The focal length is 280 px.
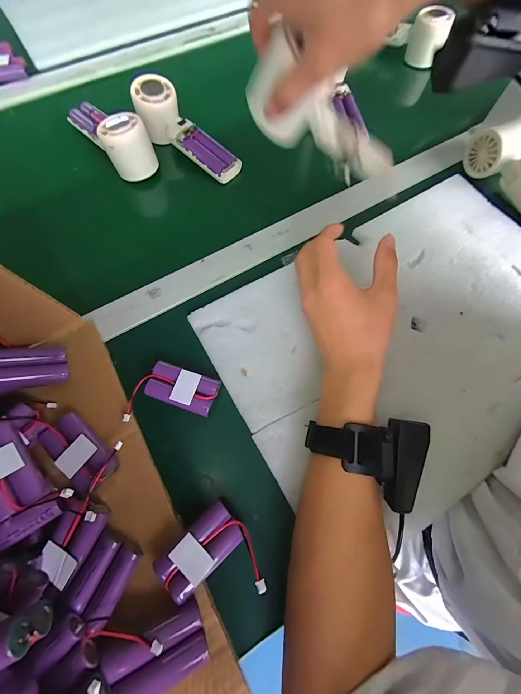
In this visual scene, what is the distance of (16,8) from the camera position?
1.598 ft

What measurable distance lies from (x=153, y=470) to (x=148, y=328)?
0.143 meters

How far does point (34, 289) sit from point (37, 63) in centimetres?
49.4

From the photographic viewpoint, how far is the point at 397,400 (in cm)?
28.4

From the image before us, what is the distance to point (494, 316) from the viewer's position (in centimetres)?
31.0

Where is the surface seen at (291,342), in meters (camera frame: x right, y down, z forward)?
(0.032, -0.004, 0.296)

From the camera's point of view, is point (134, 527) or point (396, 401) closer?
point (134, 527)

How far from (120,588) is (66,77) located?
0.684 m

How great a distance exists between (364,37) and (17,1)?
0.710 m

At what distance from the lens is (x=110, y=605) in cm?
20.7

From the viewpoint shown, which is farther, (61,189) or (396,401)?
(61,189)

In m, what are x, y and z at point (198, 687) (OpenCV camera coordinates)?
(-0.045, 0.248, 0.207)

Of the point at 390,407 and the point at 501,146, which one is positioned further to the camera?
the point at 501,146

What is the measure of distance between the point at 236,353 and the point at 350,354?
113 millimetres

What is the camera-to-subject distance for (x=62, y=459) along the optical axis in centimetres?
23.7

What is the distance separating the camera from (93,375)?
288 millimetres

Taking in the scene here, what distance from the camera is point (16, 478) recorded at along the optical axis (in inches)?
8.19

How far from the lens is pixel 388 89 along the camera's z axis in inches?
19.77

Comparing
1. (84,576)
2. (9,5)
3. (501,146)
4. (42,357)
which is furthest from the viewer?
(9,5)

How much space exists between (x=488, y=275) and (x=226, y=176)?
0.343 metres

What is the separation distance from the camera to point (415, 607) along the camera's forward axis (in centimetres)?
34.5

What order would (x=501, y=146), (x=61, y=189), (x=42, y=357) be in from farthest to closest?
(x=61, y=189), (x=501, y=146), (x=42, y=357)

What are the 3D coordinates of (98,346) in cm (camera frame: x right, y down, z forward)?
(-16.9, -0.1, 29.6)
